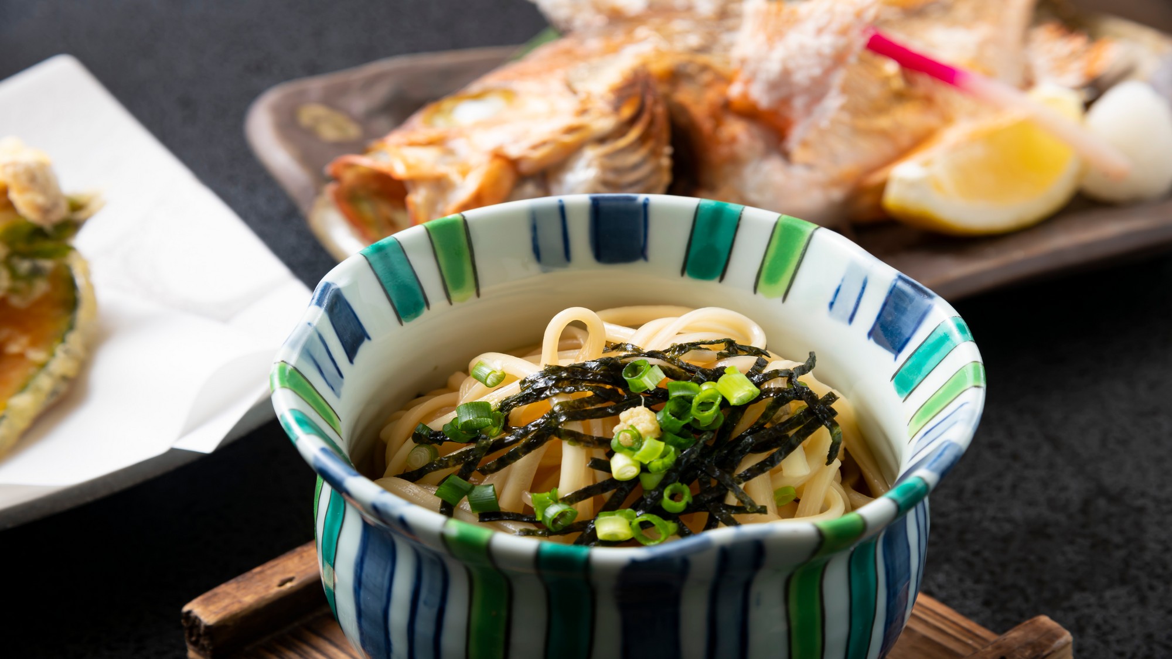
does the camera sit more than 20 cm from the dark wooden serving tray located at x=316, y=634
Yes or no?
Yes
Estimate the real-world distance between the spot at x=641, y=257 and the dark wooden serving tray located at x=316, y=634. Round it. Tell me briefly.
Roughly 9 cm.
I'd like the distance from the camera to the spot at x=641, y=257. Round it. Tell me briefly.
I'd estimate 26 cm.
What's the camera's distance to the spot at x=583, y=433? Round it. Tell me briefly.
I'd estimate 24 cm.
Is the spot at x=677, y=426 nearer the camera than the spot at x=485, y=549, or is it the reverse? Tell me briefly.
The spot at x=485, y=549, it seems.
